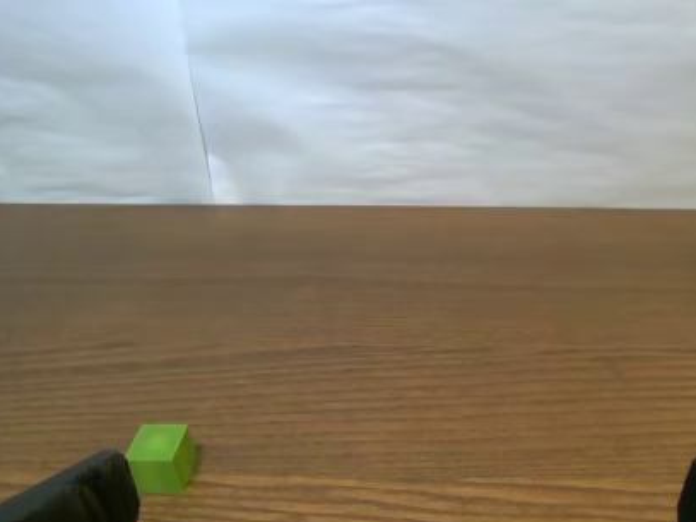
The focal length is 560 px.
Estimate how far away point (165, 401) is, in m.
0.36
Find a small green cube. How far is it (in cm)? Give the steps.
Location: (161, 454)
Edge pixels: (161, 425), (161, 492)
Apparent span = 492 − 425 = 67 px
Physical span ≈ 3.5 cm
Depth = focal length × physical span ÷ apparent span = 560 × 3.5 ÷ 67 = 29.3 cm
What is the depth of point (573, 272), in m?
0.50
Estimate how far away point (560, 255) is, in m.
0.53
